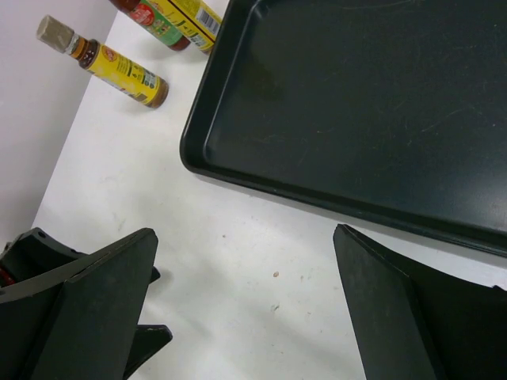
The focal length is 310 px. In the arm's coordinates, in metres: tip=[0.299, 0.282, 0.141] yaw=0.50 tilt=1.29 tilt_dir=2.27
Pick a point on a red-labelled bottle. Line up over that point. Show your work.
Red-labelled bottle: at (159, 28)
Spot straight below the gripper: (337, 261)
Gap right in the picture ≈ -0.183 m
Gap up in the picture ≈ 0.306 m
Picture right, in the arm's axes = (cos(yaw), sin(yaw)) = (cos(0.50), sin(0.50)) = (0.878, 0.479)
Picture up, in the arm's axes = (-sin(yaw), cos(yaw)) = (-0.479, 0.878)
Move = gap right * picture right + gap up * picture up = -0.183 * (0.878, 0.479) + 0.306 * (-0.479, 0.878) = (-0.307, 0.181) m
Goal = tip + move = (0.299, 0.282) + (-0.307, 0.181) = (-0.008, 0.463) m
Distance to move = sqrt((-0.307)^2 + 0.181^2) = 0.356 m
Already lined up (within 0.02 m)? 0.356 >= 0.02, so no
